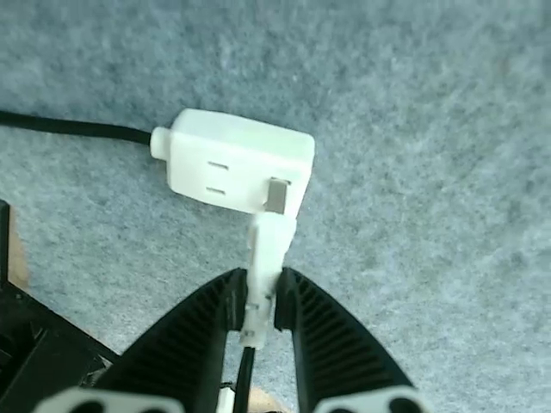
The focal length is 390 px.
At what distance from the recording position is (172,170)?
139mm

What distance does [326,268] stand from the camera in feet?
0.591

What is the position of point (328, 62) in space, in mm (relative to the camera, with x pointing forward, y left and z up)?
(126, -14, 47)

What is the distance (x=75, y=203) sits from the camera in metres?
0.167

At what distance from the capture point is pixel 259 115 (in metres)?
0.138

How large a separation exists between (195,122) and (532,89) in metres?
0.111

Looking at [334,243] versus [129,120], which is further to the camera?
[334,243]

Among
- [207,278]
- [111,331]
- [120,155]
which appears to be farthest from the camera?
[111,331]

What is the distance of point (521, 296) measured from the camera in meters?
0.182

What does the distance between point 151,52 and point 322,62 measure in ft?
0.184

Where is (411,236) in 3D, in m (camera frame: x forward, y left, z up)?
(0.165, -0.054, -0.012)

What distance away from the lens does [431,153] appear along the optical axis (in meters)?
0.142

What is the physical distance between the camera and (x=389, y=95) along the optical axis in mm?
131

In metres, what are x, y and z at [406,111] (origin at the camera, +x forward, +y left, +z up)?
(0.134, -0.042, 0.033)

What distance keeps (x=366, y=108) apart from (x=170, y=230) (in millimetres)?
98

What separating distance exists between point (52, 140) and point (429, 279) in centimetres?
16.9

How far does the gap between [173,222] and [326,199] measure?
0.068 metres

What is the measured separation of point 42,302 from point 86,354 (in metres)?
0.042

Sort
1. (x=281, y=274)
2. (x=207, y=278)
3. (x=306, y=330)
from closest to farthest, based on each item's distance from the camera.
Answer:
1. (x=306, y=330)
2. (x=281, y=274)
3. (x=207, y=278)

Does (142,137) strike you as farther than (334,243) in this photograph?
No

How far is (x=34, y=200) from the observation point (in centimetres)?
16.8

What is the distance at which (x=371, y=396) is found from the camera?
76mm

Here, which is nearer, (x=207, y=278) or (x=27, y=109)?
(x=27, y=109)
